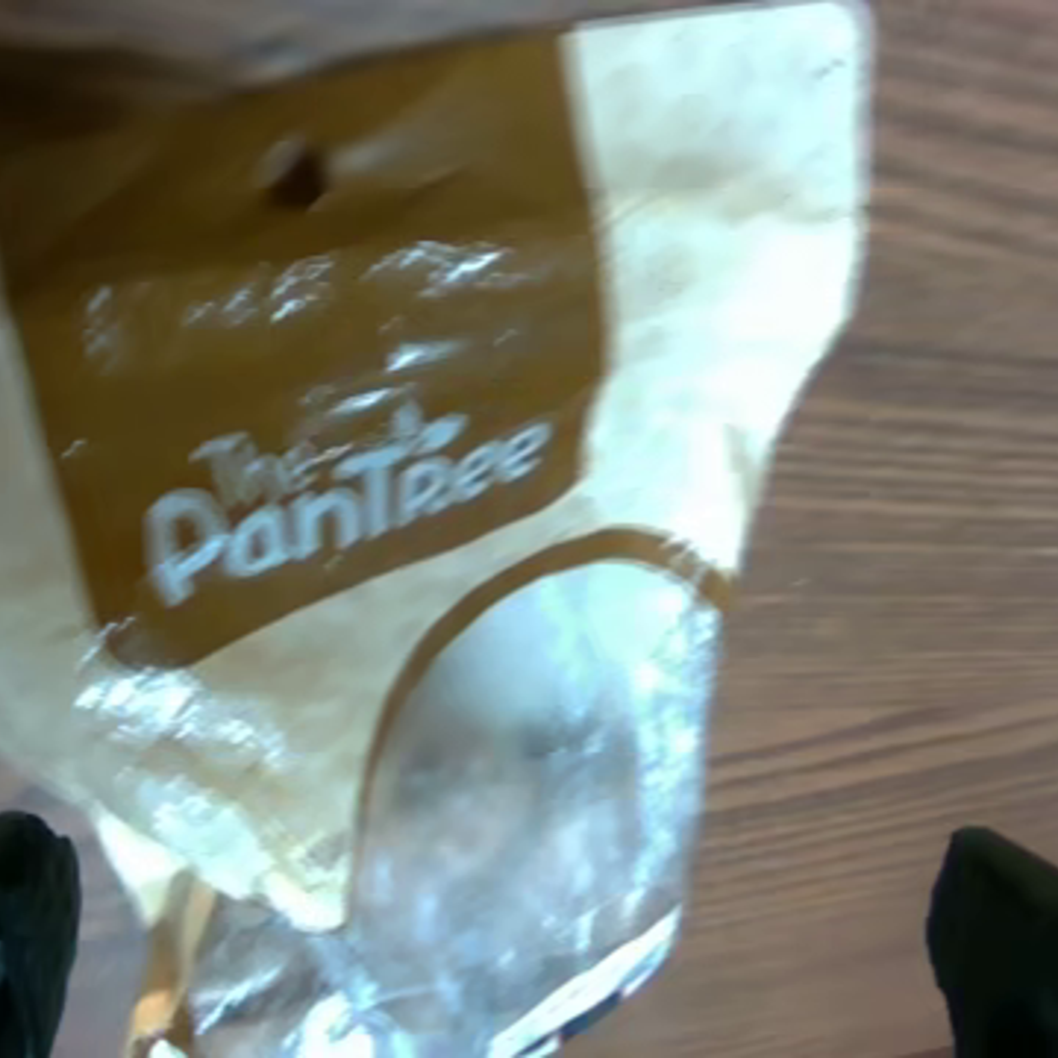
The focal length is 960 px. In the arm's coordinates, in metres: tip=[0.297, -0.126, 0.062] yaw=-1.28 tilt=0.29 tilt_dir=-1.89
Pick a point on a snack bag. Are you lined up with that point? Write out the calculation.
Snack bag: pixel (221, 415)
Going straight down, the gripper lands at: (398, 539)
Offset right in the picture: about -0.022 m
Offset up in the picture: about 0.023 m
Picture right, in the arm's axes = (cos(yaw), sin(yaw)) = (cos(-1.28), sin(-1.28)) = (0.287, -0.958)
Picture up, in the arm's axes = (-sin(yaw), cos(yaw)) = (0.958, 0.287)
Move = offset right * picture right + offset up * picture up = -0.022 * (0.287, -0.958) + 0.023 * (0.958, 0.287) = (0.016, 0.028) m
New position = tip + move = (0.297, -0.126) + (0.016, 0.028) = (0.313, -0.098) m
Distance to move = sqrt(0.016^2 + 0.028^2) = 0.032 m
Lined up (within 0.02 m)? 0.032 >= 0.02, so no
